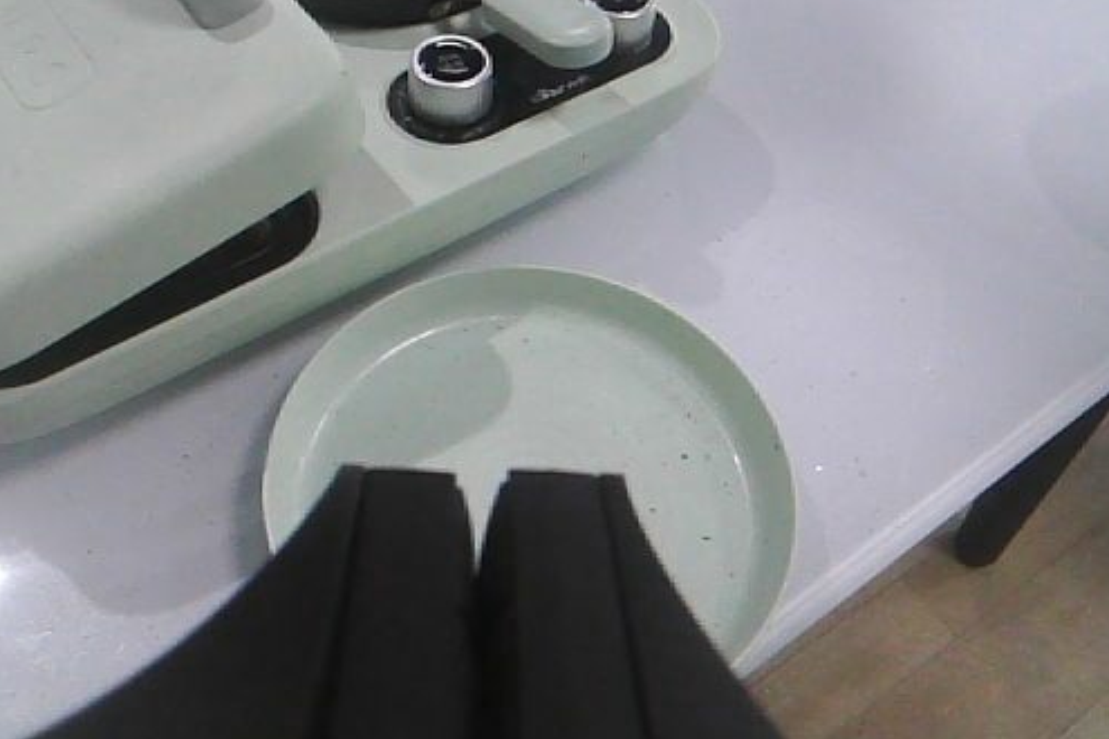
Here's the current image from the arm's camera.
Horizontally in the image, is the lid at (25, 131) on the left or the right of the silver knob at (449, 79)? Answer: left
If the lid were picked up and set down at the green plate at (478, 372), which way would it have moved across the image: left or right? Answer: right
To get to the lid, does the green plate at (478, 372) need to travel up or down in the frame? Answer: up
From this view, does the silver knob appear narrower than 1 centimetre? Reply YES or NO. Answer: NO
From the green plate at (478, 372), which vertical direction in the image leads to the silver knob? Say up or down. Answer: up
